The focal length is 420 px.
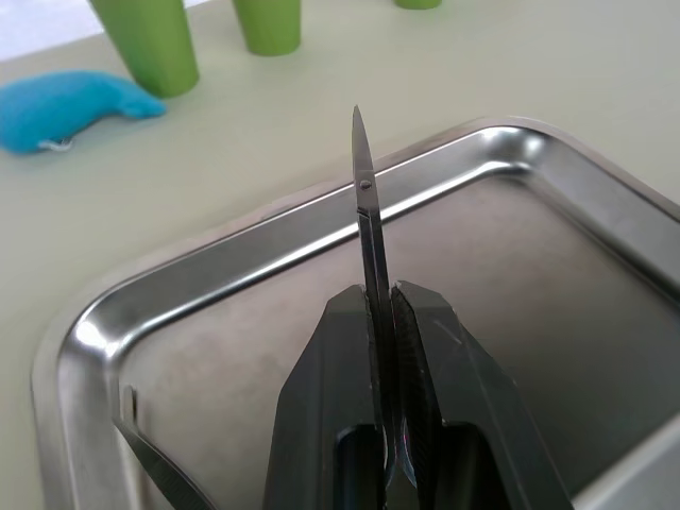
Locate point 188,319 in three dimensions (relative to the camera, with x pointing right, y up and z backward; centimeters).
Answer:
(-7.5, -3.3, -20.4)

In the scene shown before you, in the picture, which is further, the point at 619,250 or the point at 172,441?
the point at 619,250

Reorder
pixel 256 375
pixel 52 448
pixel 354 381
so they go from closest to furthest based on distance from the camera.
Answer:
pixel 354 381
pixel 52 448
pixel 256 375

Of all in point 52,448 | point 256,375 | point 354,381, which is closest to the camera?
point 354,381

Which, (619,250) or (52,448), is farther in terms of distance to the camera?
(619,250)

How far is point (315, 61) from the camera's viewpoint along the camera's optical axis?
0.383 meters

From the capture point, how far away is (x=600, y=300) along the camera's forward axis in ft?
0.682

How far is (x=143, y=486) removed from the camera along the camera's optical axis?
0.160 metres

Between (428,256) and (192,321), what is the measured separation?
12.9cm

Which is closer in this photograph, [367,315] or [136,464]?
[367,315]

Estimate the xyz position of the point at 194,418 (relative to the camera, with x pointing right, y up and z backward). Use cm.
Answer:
(-6.4, -7.2, -18.1)

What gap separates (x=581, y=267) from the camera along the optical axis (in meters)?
0.223

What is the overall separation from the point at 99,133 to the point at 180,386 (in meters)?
0.238

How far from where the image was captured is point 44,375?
16.9 centimetres

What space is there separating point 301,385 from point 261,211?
15.3 centimetres

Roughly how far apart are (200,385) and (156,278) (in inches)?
2.08

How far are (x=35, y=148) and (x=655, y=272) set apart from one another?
40.0 cm

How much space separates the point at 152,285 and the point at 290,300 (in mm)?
66

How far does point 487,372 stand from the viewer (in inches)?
2.53

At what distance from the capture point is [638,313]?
201 millimetres

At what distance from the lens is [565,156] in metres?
0.244

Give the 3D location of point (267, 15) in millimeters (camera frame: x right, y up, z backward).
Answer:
(-63, 201, -351)

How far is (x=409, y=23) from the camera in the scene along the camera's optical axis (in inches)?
16.68
